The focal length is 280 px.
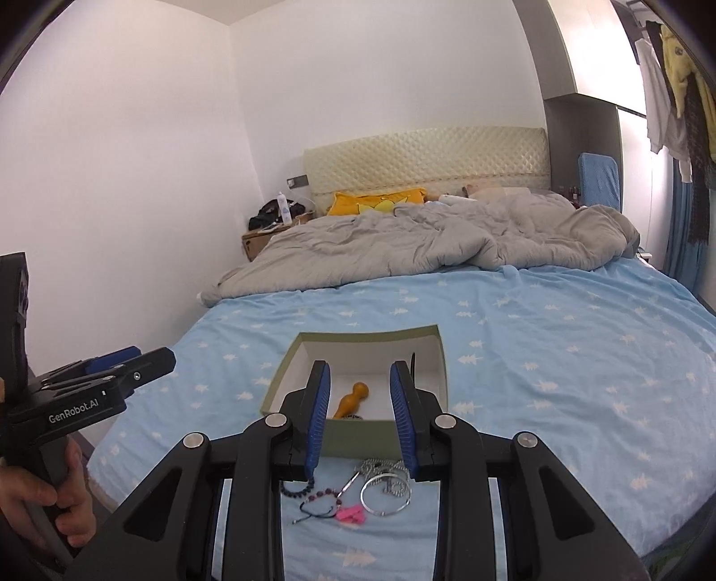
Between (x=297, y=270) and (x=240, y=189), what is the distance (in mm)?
1222

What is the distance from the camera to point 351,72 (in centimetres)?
143.9

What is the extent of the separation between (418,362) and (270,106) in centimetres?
211.1

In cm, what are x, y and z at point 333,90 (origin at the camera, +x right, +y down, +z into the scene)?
(-15.1, -146.1, 153.1)

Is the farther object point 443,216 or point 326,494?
point 443,216

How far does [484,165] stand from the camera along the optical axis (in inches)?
59.52

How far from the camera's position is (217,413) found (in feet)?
1.51

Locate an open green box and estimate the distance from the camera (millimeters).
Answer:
[286, 371], 413 millimeters

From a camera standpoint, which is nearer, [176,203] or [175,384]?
[175,384]

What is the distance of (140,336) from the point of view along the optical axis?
3.182 feet

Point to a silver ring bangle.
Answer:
(386, 494)

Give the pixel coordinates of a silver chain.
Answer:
(376, 468)

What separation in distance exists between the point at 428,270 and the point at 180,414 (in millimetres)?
751

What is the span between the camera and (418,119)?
1533 millimetres

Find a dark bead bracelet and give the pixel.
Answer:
[296, 486]

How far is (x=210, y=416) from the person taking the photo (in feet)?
1.48

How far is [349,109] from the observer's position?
1.58m

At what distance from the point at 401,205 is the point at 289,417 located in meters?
1.38

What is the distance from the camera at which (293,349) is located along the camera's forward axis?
44.7cm

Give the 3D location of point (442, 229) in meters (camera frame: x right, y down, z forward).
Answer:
(0.341, -0.268, 1.014)

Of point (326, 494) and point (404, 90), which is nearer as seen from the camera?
point (326, 494)
